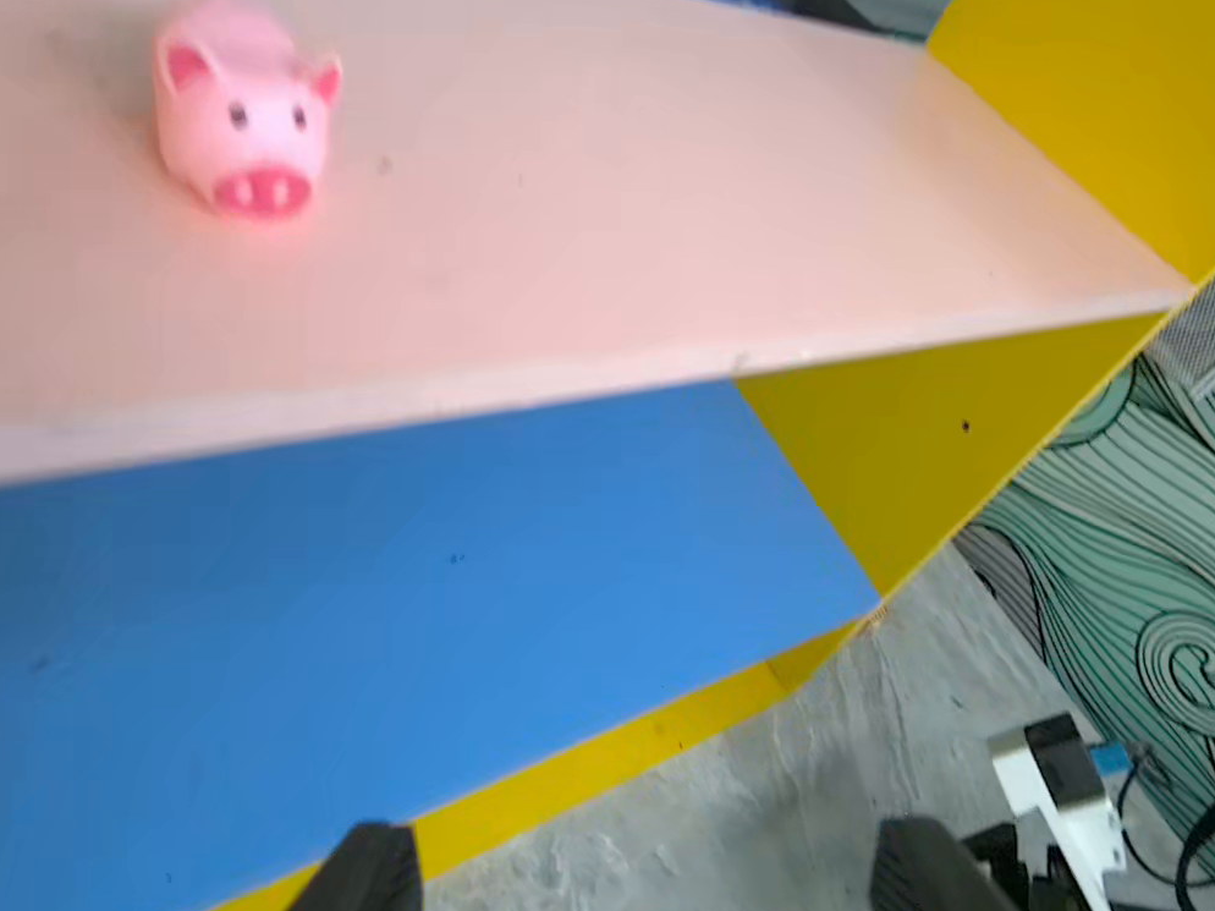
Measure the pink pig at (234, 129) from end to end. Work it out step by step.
Actual size ~ 4.1 cm
Opposite edges: (218, 210), (259, 9)
Size in pixels = sqrt((259 - 218)**2 + (210 - 9)**2) = 205 px
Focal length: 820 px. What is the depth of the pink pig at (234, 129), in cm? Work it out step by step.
Depth = focal length * actual size / size in pixels = 820 * 4.1 / 205 = 16.4 cm
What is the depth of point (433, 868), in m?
0.472
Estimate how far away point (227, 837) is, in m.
0.324
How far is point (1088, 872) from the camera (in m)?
0.400
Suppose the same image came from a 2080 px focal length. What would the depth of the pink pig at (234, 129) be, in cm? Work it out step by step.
Depth = focal length * actual size / size in pixels = 2080 * 4.1 / 205 = 41.6 cm
